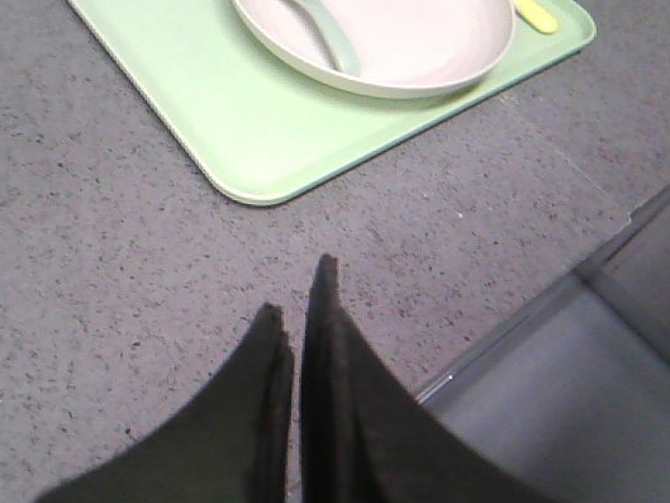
whether the spot at column 238, row 433 is farther from the viewer than the spot at column 435, row 279
(Y/N)

N

How much distance lies between the spot at column 365, row 224 and the spot at column 238, row 433, point to point in centimetres?

That's roughly 31.2 cm.

Could you figure out which of the spot at column 365, row 224 and the spot at column 184, row 316 is farther away?

The spot at column 365, row 224 is farther.

If I'm looking through this camera, how far away is the spot at column 509, row 148 in centimetres?

Depth: 44.5 cm.

What is the depth value of the spot at column 570, row 469 in centimetres?

102.5 cm or so.

The spot at column 486, row 159: less than 80 cm from camera? (Y/N)

Y

Judging from the image, how far is the spot at column 509, row 148 from the spot at column 570, row 469 in centimetres?

Straight line: 75.3 cm.

